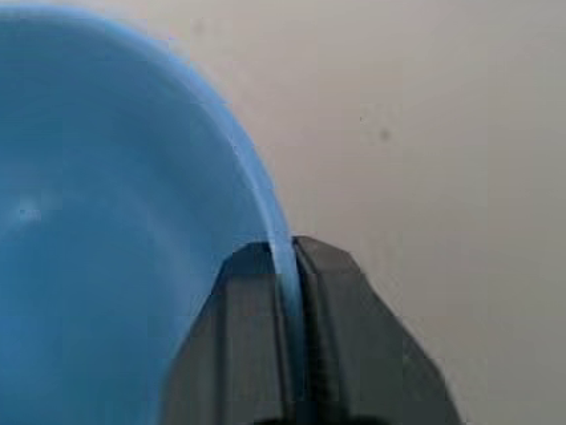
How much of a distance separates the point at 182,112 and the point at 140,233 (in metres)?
0.040

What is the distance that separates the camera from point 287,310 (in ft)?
0.254

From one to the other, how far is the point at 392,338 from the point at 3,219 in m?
0.112

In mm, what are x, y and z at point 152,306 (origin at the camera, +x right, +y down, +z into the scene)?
(-32, 23, 126)

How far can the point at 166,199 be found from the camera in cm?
12.2

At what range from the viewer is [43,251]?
13.3cm

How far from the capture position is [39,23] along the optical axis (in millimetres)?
95

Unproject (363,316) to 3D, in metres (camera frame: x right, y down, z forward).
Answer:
(0.010, 0.014, 0.070)

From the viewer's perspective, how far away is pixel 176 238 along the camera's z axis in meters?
0.125

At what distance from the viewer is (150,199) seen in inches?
4.90

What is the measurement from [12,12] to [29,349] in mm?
85

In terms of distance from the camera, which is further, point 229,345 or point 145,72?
point 145,72

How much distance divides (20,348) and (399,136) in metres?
0.131

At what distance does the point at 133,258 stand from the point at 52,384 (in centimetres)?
4.0

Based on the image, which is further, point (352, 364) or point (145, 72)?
point (145, 72)

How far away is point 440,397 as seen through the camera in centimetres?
6.5

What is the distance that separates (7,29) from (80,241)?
0.180 ft

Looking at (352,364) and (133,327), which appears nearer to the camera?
(352,364)

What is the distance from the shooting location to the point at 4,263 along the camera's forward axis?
0.135 metres

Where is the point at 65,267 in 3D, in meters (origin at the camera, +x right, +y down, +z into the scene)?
(-0.056, 0.014, 0.131)

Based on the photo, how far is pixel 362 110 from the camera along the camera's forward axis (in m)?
0.184
